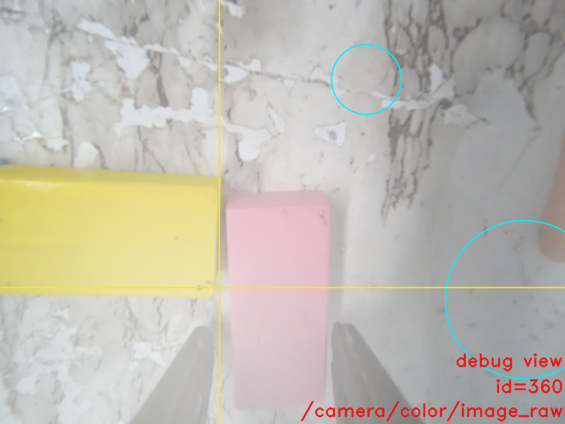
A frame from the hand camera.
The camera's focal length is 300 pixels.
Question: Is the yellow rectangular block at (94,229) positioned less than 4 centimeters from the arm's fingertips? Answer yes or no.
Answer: No.

